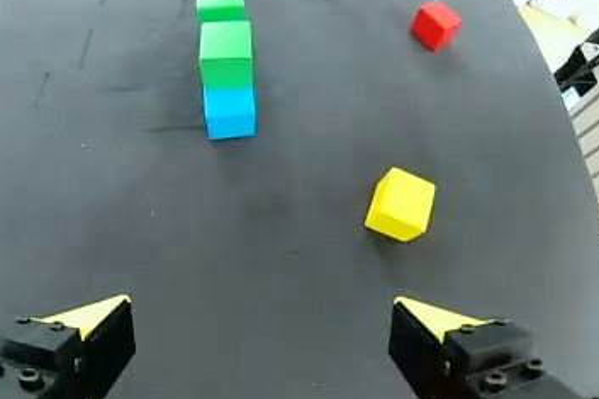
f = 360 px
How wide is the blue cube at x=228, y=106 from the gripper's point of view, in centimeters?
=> 3.0
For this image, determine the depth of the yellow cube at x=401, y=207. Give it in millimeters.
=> 192
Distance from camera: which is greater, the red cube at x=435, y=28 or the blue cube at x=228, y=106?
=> red cube
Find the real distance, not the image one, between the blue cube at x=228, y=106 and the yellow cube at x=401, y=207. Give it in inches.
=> 4.6
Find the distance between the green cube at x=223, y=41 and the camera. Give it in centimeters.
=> 19.6
